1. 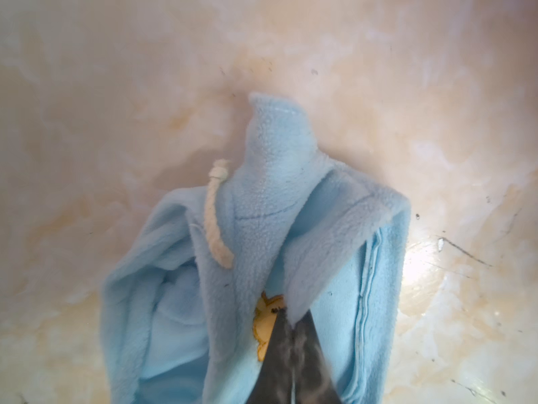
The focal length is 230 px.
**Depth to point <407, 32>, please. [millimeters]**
about 116 millimeters

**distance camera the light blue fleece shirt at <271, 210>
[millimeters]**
about 94 millimeters

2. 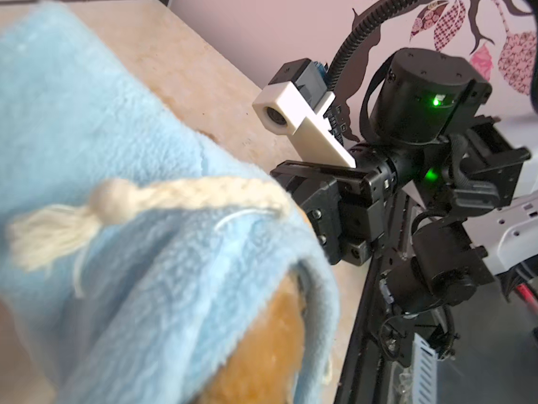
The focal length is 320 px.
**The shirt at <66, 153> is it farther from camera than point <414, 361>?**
no

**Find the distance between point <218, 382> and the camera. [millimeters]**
about 62 millimeters

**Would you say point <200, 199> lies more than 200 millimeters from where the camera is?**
no

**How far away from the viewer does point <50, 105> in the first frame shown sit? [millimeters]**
about 148 millimeters

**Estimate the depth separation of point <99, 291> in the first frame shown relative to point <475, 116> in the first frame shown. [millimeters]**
about 42 millimeters

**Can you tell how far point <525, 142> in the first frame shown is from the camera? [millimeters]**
about 114 millimeters

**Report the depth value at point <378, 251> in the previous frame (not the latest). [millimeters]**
about 119 millimeters

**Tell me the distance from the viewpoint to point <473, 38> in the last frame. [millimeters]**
about 602 millimeters

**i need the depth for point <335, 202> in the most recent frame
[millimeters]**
about 250 millimeters

